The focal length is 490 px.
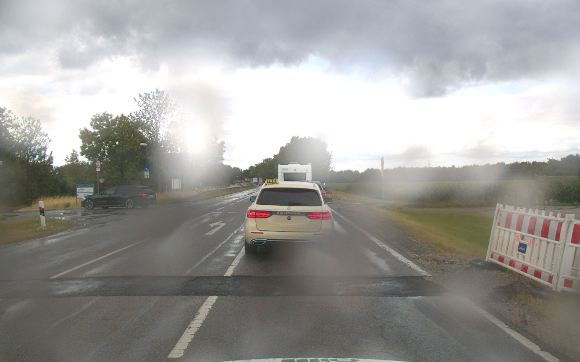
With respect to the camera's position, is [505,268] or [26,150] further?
[26,150]

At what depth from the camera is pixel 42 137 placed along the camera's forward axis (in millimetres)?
60383

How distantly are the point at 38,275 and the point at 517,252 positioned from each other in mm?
7963

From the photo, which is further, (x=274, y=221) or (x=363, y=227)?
(x=363, y=227)

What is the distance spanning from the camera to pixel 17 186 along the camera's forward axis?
57185mm

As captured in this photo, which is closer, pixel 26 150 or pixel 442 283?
pixel 442 283

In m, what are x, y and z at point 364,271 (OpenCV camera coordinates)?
(1.19, 1.53, 8.34)

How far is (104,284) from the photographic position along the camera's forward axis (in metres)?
7.16

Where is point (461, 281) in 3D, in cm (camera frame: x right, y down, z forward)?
(255, 151, 748)

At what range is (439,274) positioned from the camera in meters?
7.98

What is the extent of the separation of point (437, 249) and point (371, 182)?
59878 mm

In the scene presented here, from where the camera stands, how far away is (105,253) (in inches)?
422

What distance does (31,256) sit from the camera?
1032 cm

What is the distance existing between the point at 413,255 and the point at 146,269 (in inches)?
217

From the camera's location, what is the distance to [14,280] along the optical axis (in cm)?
772

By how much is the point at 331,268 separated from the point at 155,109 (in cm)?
4994

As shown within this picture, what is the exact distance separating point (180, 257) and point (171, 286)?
9.06 ft

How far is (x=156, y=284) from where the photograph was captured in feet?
23.8

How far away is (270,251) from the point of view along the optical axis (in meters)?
9.08

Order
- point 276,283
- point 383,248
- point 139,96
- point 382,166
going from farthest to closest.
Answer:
point 139,96 > point 382,166 > point 383,248 > point 276,283

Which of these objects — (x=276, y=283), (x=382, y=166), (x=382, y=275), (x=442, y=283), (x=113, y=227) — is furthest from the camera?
(x=382, y=166)

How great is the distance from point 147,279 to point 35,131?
201 feet

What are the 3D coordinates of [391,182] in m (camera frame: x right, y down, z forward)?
(11.52, 0.47, 58.13)
